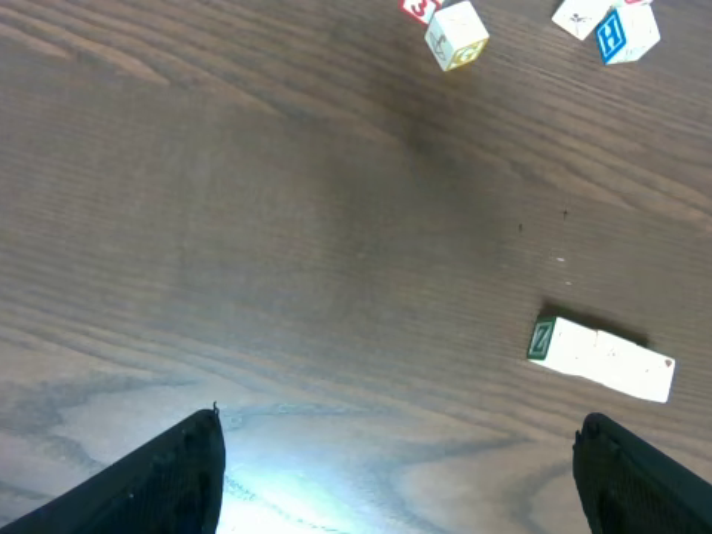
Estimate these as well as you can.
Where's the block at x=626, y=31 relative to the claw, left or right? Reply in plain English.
To reach the block at x=626, y=31, the hand has to go right.

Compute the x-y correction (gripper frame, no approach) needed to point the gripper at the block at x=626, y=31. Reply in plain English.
Aligning the claw with the block at x=626, y=31 in the gripper frame takes 6.5 inches to the right and 2.9 inches up.

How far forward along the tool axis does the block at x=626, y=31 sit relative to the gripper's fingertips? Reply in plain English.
The approach-axis offset between the TCP and the block at x=626, y=31 is 12.7 inches.

